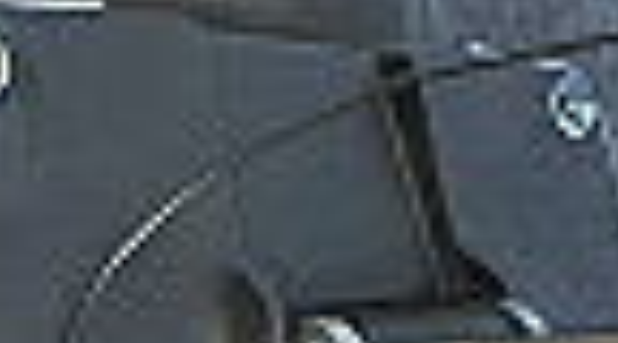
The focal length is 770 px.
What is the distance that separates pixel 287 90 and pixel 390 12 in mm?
421

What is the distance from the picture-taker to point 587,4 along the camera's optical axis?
49.19 inches

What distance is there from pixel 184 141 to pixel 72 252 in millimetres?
119

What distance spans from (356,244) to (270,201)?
0.264ft

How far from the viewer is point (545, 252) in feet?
2.281

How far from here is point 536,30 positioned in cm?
117.7

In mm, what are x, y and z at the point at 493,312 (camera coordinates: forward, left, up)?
(539, -132, -101)

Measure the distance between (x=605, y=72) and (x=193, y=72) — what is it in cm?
83.1

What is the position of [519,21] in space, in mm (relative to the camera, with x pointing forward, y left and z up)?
(1165, -314, 221)

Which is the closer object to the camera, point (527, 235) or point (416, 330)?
point (416, 330)

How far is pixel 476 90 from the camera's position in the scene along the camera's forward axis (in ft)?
2.404

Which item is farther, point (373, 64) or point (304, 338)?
point (373, 64)

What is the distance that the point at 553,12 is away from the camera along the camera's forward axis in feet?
3.961

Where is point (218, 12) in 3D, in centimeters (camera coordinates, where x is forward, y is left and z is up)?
(94.2, 10.5, 18.5)

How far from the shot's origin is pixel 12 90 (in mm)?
522

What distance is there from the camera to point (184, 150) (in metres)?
0.566

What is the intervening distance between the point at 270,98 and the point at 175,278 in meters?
0.210

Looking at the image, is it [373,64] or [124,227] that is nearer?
[124,227]

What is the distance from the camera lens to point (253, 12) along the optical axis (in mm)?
964

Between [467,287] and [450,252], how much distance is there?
3.3 centimetres

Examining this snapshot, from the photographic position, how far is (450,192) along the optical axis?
67.0 cm
